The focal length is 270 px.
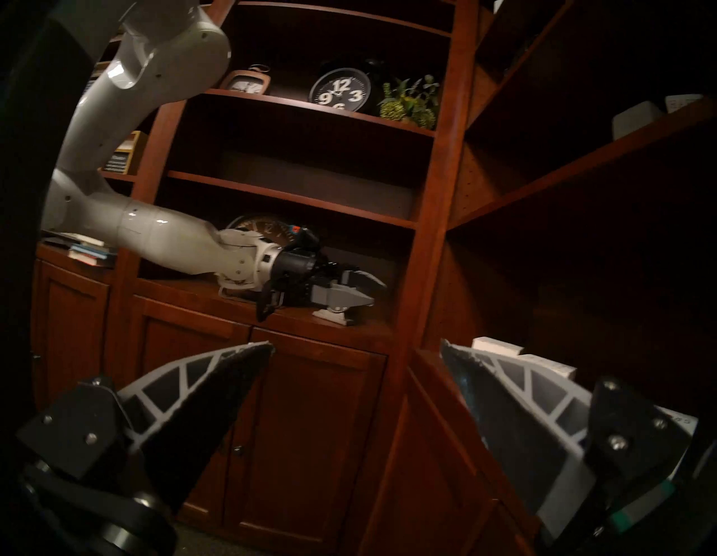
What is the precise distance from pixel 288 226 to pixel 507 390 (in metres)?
0.82

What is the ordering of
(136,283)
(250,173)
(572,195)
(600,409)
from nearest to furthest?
(600,409)
(572,195)
(136,283)
(250,173)

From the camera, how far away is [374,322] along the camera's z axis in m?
0.87

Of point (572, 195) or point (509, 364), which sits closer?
point (509, 364)

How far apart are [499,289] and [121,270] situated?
1.05 metres

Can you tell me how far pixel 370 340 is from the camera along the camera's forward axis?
0.71m

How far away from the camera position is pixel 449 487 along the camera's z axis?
0.31 m

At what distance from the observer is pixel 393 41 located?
2.572 ft

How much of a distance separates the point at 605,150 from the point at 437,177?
0.49 m

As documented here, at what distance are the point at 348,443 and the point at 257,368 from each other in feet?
2.50

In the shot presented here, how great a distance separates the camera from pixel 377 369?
0.71 m

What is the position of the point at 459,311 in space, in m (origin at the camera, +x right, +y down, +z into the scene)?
(0.256, 0.095, 0.654)

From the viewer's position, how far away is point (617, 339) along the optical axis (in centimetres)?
39.7

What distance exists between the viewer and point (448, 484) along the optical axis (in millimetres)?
317

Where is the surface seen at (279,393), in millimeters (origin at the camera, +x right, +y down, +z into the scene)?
(-205, 328, 719)

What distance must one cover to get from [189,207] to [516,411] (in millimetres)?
1025

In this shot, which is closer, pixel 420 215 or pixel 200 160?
pixel 420 215

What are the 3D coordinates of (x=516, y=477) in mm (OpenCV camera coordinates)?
(44, 55, 62)

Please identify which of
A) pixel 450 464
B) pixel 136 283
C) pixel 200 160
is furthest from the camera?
pixel 200 160

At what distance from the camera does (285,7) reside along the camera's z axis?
72.6 centimetres

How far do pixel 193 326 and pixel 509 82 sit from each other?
36.16 inches

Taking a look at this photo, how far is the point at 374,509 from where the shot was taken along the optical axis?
0.64 metres
